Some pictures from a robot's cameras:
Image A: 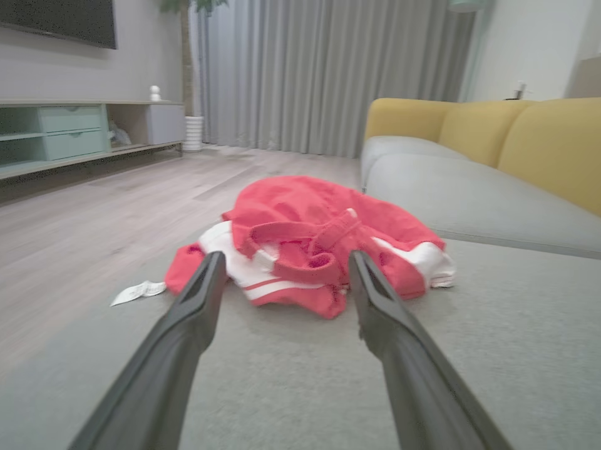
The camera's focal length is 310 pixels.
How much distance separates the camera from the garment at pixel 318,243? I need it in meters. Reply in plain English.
The garment at pixel 318,243 has a depth from the camera of 0.29 m.
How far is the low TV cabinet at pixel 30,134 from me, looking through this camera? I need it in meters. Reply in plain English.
The camera is separated from the low TV cabinet at pixel 30,134 by 1.58 m.
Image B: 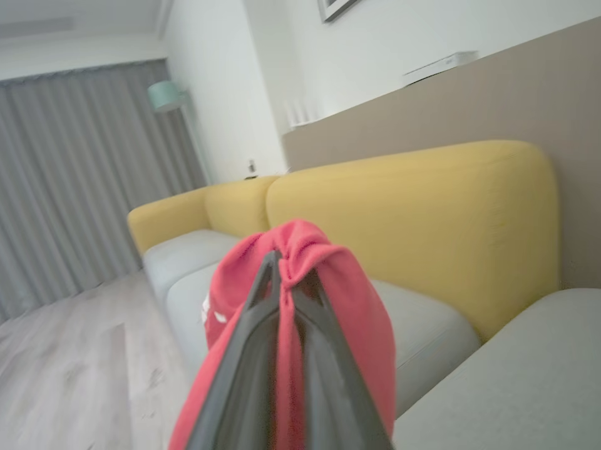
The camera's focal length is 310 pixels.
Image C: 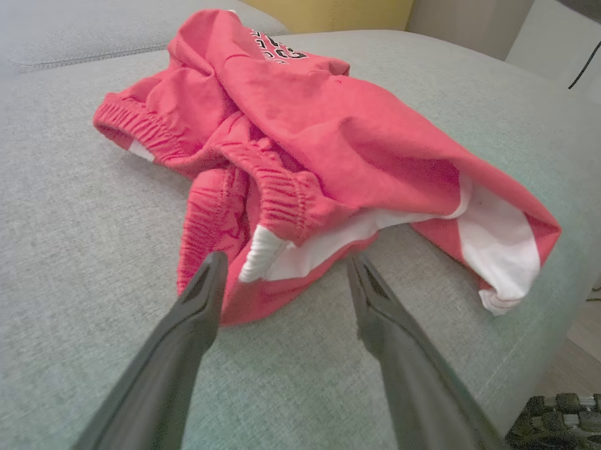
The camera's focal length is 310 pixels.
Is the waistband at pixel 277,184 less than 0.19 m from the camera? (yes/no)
Yes
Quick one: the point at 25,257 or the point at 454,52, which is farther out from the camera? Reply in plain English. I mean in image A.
From the camera's viewpoint, the farther of the point at 454,52 and the point at 25,257 is the point at 454,52.
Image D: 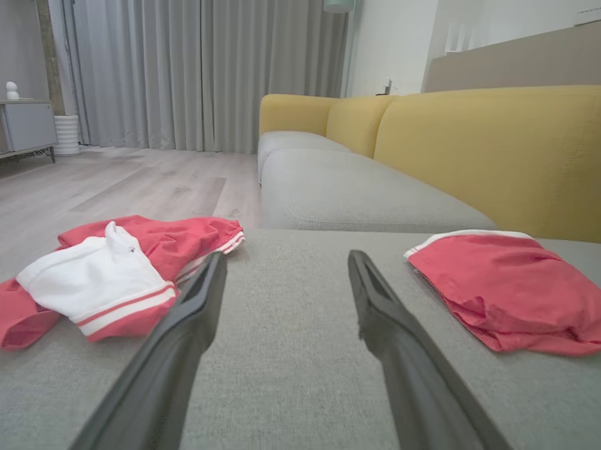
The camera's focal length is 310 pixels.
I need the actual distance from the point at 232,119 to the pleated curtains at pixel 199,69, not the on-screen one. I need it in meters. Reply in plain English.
The straight-line distance between the point at 232,119 and the pleated curtains at pixel 199,69 is 0.63 m.
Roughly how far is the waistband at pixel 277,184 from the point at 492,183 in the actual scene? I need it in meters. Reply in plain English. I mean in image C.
Between the waistband at pixel 277,184 and the point at 492,183, the distance is 0.11 m.
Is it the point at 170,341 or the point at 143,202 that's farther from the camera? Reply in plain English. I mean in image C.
Comparing the point at 143,202 and the point at 170,341, the more distant object is the point at 143,202.
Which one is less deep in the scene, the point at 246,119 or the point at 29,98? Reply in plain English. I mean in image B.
Between the point at 246,119 and the point at 29,98, the one closer to the camera is the point at 246,119.
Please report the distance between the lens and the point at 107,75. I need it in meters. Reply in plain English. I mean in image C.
Relative to the camera, the point at 107,75 sits at a depth of 0.28 m.
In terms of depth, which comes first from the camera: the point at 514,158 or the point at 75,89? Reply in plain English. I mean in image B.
Weighing the point at 514,158 against the point at 75,89 for camera distance, the nearer is the point at 514,158.
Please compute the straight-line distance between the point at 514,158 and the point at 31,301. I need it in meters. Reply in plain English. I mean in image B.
Between the point at 514,158 and the point at 31,301, the distance is 3.81 m.
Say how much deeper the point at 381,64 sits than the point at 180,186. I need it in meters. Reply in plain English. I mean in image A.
The point at 381,64 is more remote from the camera than the point at 180,186 by 1.41 m.
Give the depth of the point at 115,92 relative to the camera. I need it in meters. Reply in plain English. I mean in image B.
Looking through the camera, the point at 115,92 is about 3.06 m away.
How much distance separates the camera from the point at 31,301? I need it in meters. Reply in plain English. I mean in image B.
The camera is separated from the point at 31,301 by 2.75 m.
